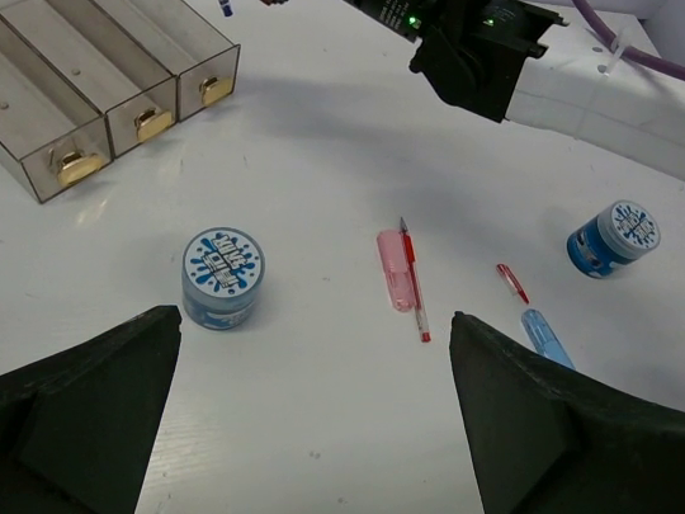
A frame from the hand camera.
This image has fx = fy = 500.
Distance of the spot at pixel (169, 137) from the lens? Round it. Tell me briefly. Answer: That's 50 cm.
Find the distance between the spot at pixel (303, 203) and the camera. Round it. Tell me briefly. Answer: Somewhere near 51 cm.
Which is at a greater distance from the camera, the red pen at pixel (414, 279) or the tape roll at pixel (223, 278)? Tell me briefly. Answer: The red pen is the more distant one.
Report the point-to-point distance between the spot at pixel (567, 224) and the red pen at pixel (414, 279). Round it. Tell me briefly. Answer: Roughly 23 cm.
What's the z-distance of the spot at pixel (524, 387) from the camera? Round it. Tell me briefly. Answer: 9 cm from the camera.
distance from the tape roll at pixel (223, 278) to the spot at pixel (303, 203)? Round it. Tell me briefly. Answer: The distance is about 16 cm.
